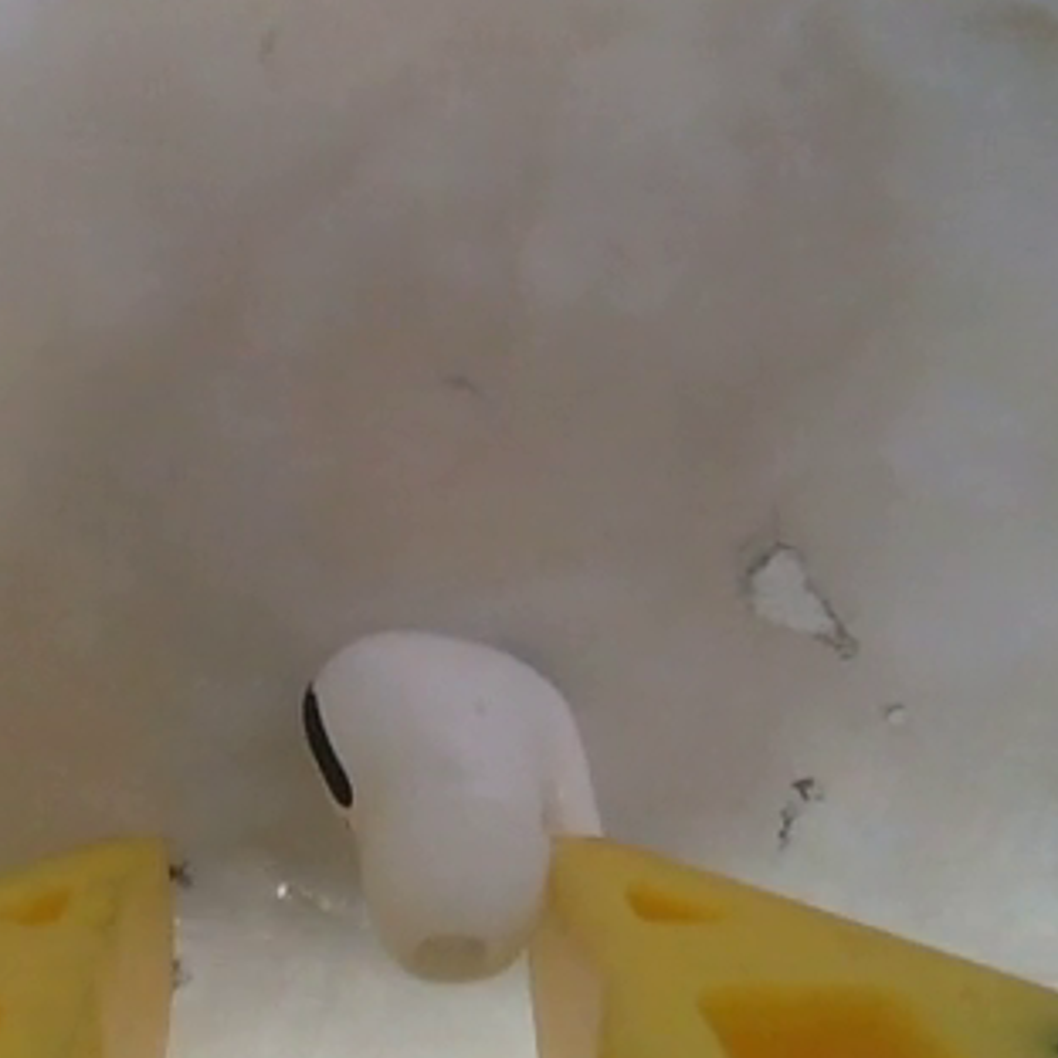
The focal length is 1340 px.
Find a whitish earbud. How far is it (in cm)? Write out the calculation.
Pixel: (449, 754)
Opposite edges: (406, 634), (520, 950)
Span in the image = √((520 − 406)² + (950 − 634)²) = 336 px
Physical span ≈ 2.2 cm
Distance = focal length × physical span / span in the image = 1340 × 2.2 / 336 = 8.8 cm
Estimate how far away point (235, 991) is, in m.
0.101
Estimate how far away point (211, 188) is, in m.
0.086
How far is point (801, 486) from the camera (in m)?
0.099
